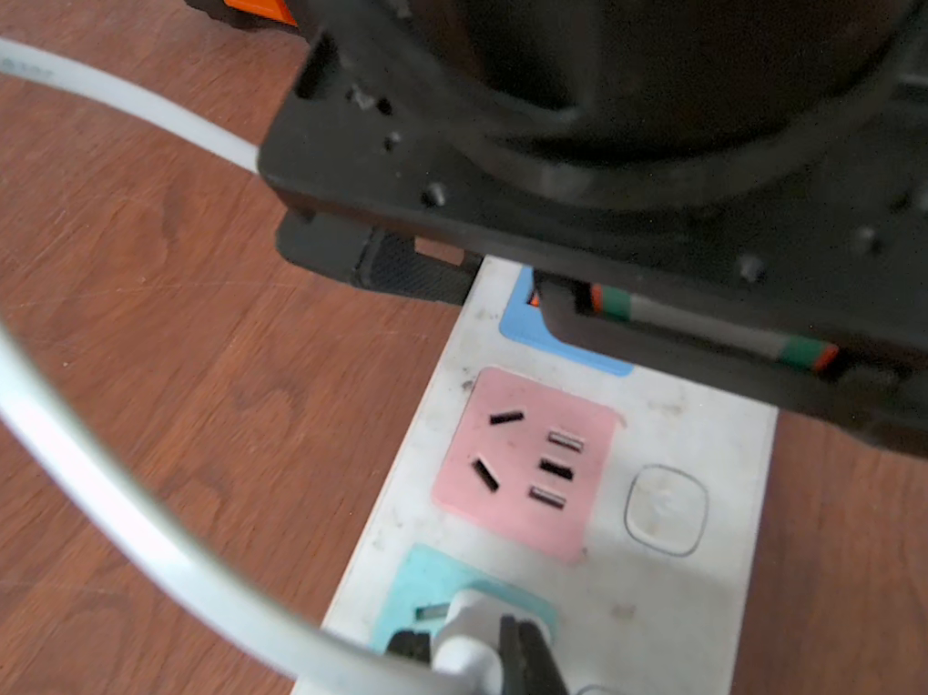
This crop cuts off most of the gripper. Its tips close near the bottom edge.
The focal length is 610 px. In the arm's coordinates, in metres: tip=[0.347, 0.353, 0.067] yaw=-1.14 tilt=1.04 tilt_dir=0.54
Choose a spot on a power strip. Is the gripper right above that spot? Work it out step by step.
Power strip: pixel (641, 608)
Where the gripper would land: (480, 669)
Error right in the image ≈ 0.027 m
Error up in the image ≈ 0.012 m
Image right, in the arm's axes = (cos(yaw), sin(yaw)) = (cos(-1.14), sin(-1.14)) = (0.418, -0.909)
Image up, in the arm's axes = (-sin(yaw), cos(yaw)) = (0.909, 0.418)
Move = error right × image right + error up × image up = 0.027 × (0.418, -0.909) + 0.012 × (0.909, 0.418) = (0.022, -0.020) m
New position = tip + move = (0.347, 0.353) + (0.022, -0.020) = (0.369, 0.333) m
Distance to move = √(0.022² + (-0.020)²) = 0.030 m
Lined up (within 0.02 m)? 0.030 ≥ 0.02, so no
